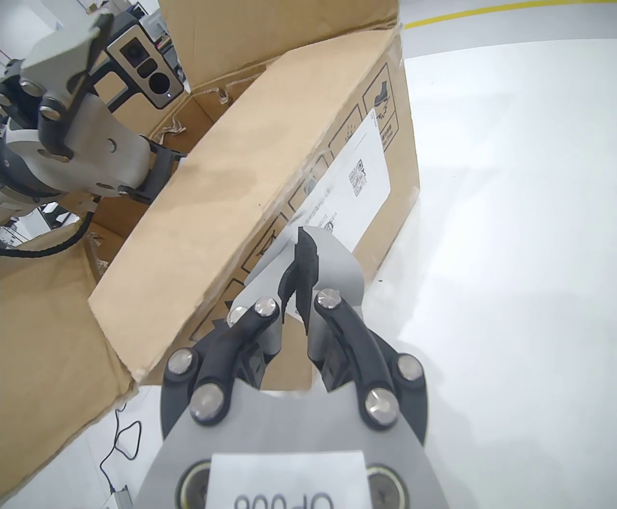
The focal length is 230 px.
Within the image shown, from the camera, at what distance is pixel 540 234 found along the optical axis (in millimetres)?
180

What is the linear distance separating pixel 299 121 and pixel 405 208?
15.2 cm

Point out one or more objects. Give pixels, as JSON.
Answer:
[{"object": "black cable", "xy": [121, 444]}]

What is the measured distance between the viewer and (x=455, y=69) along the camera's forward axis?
1.042 ft

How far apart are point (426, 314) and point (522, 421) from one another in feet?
0.299

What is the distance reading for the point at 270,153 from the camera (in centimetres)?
12.8

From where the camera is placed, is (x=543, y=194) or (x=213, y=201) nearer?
(x=213, y=201)

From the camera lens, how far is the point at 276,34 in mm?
183

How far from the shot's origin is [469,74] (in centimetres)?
29.9

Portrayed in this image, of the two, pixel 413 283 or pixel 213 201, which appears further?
pixel 413 283

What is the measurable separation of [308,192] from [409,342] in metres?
0.156

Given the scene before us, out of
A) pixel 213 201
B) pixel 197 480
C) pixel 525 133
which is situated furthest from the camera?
pixel 525 133

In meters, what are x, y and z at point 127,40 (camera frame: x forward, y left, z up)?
(0.156, 0.130, 0.150)

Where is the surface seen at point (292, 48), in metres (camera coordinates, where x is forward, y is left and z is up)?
(0.184, 0.009, 0.160)

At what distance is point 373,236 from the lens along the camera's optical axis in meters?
0.201

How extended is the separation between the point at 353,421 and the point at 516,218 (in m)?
0.236

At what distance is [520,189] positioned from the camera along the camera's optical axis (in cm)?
20.4

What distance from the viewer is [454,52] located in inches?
13.12
